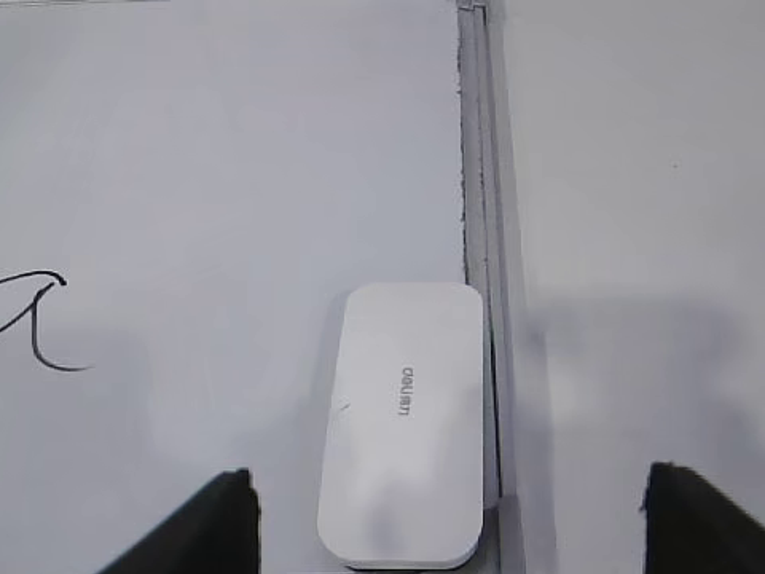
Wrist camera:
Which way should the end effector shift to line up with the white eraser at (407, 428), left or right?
Left
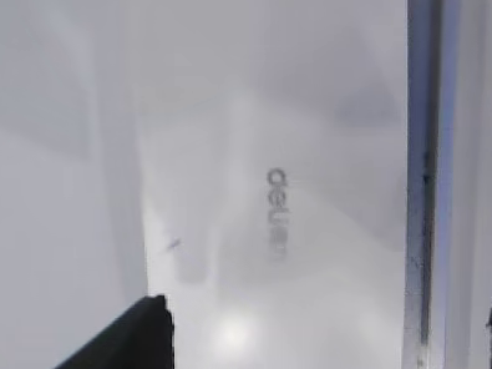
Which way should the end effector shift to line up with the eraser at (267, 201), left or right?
Left
